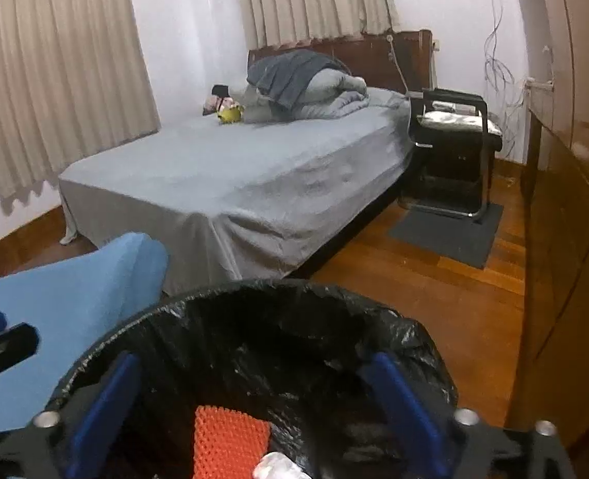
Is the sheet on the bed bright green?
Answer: No, the sheet on the bed is grey.
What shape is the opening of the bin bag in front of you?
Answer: The opening is rounded, roughly a circle or oval.
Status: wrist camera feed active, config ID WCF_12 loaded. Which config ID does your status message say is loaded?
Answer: The loaded config ID is WCF_12.
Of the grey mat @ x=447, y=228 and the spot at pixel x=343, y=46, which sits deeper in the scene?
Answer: The spot at pixel x=343, y=46.
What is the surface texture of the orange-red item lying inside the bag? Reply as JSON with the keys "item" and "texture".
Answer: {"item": "orange-red item", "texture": "bumpy or ridged"}
